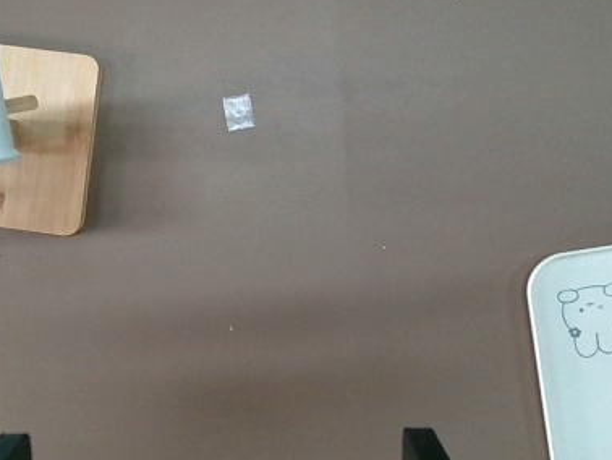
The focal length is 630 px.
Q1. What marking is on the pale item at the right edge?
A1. A simple cartoon animal line drawing

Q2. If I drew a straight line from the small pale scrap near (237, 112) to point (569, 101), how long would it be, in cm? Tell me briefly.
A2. ~29.0 cm

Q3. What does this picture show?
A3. A brown-grey surface seen from above, with part of a wooden board on the left, a small shiny scrap near the top and part of a pale tray on the right.

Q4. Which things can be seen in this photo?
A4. A wooden board with a peg, a pale blue item on it, a shiny scrap, a pale tray, dark gripper tips

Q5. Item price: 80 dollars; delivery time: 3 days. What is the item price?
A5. 80 dollars

